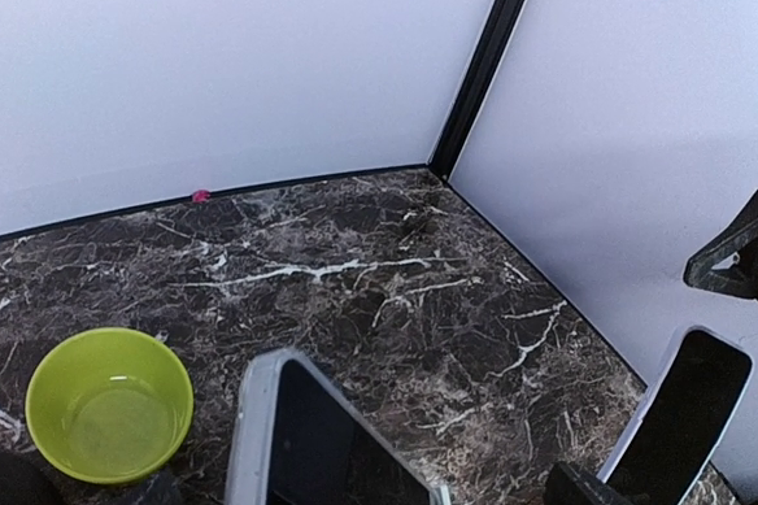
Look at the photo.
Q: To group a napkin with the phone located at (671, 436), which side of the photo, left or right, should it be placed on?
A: Right.
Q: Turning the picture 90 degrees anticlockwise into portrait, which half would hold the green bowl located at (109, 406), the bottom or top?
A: Bottom.
